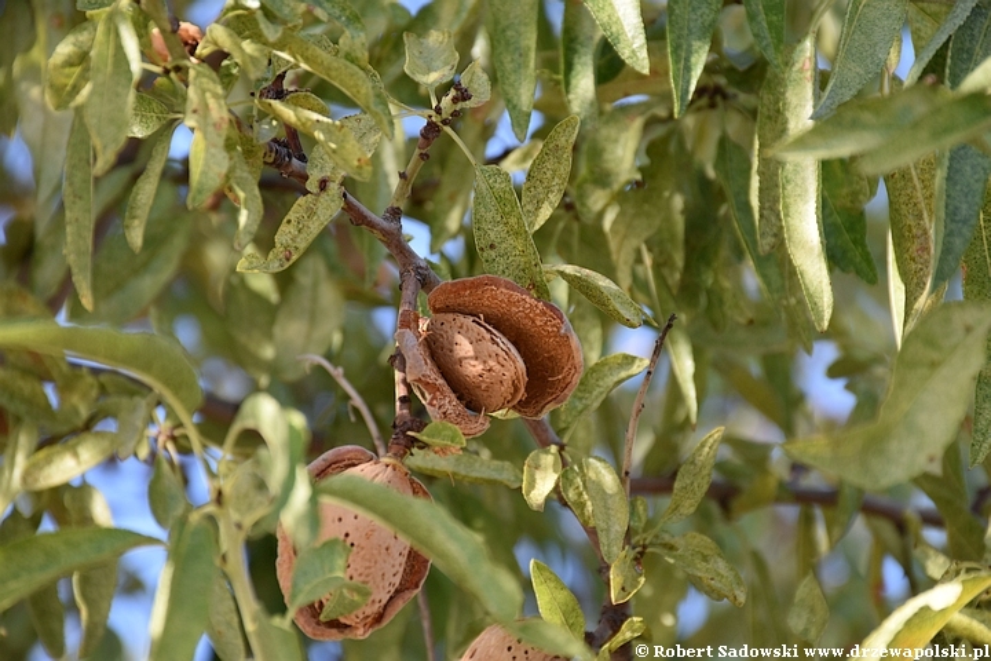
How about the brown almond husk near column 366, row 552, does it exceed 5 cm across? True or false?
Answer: false
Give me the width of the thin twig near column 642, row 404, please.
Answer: About 0.2 cm across.
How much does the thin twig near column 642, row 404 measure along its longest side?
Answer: I'd say 4.2 cm.
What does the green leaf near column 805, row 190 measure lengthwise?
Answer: I'd put the green leaf near column 805, row 190 at 6.2 cm.
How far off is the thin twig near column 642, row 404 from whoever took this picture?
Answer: 42.5 cm, roughly.
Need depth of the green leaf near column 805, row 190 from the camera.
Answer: I'd say 41.4 cm.
